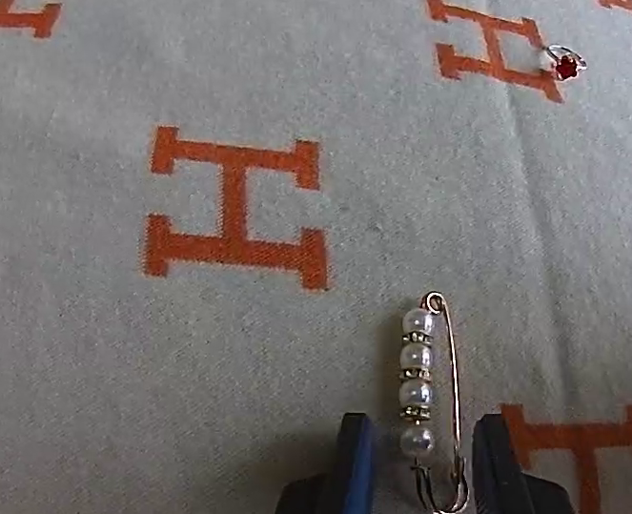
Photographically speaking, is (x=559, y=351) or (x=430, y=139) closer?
(x=559, y=351)

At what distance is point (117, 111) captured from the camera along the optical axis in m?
0.157

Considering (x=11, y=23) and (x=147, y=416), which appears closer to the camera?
(x=147, y=416)

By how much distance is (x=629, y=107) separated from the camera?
0.632 ft

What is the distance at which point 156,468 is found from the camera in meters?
0.119

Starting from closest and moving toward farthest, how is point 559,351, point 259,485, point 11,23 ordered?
point 259,485 < point 559,351 < point 11,23

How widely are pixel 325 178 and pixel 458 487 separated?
0.281 feet

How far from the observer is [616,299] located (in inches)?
6.05

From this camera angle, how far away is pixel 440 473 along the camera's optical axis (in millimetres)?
124

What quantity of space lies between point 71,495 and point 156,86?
0.365 ft

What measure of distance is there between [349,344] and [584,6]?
0.608 feet

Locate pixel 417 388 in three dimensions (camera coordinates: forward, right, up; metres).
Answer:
(0.131, 0.023, -0.030)

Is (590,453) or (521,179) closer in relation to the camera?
(590,453)

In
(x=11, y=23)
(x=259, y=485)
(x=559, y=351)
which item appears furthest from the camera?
(x=11, y=23)

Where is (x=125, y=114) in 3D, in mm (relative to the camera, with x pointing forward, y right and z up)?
(156, -55, 40)

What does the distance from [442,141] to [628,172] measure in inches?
2.70

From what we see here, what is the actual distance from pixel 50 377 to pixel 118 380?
1.7 cm

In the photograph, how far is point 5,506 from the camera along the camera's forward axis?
109mm

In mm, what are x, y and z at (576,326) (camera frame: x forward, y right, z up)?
(148, 70, -19)

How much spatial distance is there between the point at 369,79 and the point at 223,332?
9.0 centimetres

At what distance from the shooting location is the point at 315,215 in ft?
0.495

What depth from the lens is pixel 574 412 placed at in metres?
0.137

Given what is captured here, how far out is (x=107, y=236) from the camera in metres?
0.140
